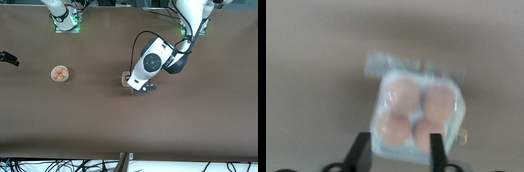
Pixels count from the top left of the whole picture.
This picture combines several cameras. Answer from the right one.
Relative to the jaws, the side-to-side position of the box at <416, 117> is 0.9 centimetres right.
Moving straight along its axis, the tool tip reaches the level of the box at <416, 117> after 16.6 centimetres.
